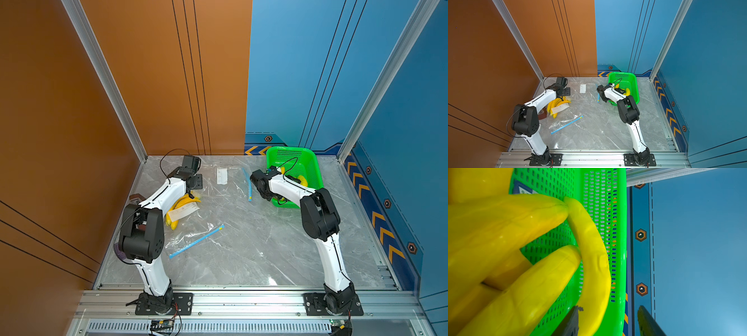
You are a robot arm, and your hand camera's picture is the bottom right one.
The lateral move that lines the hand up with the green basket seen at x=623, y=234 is 2.6 cm right.
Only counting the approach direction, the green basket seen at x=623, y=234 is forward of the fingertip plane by 14.5 cm.
